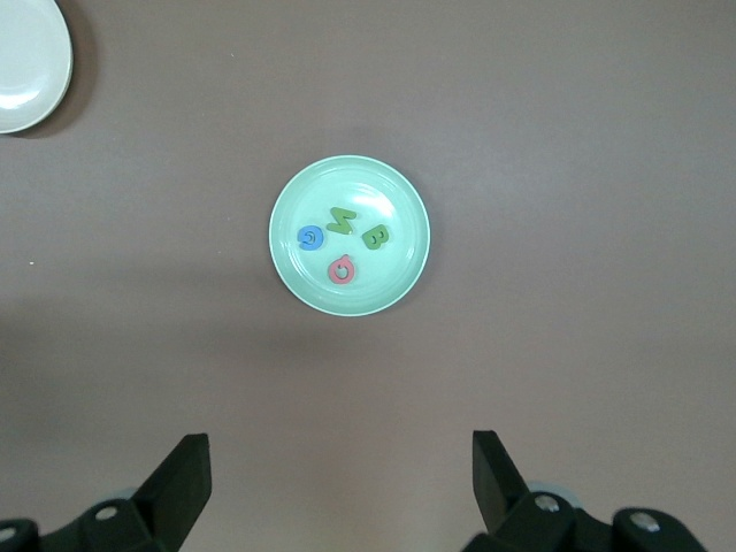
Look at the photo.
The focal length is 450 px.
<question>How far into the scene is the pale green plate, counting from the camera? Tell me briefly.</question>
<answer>22.4 inches from the camera.</answer>
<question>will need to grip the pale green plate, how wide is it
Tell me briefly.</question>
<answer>roughly 7.8 inches</answer>
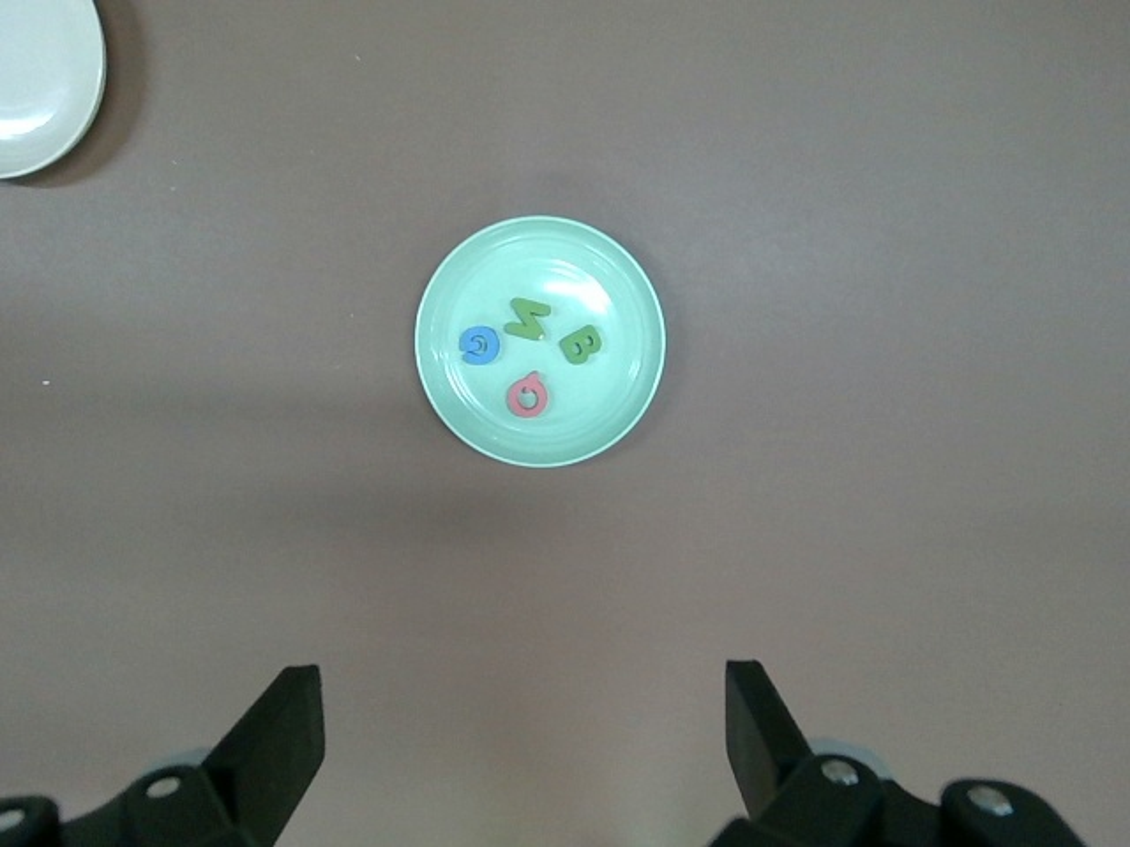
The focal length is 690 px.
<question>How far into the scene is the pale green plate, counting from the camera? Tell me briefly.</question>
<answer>22.1 inches from the camera.</answer>
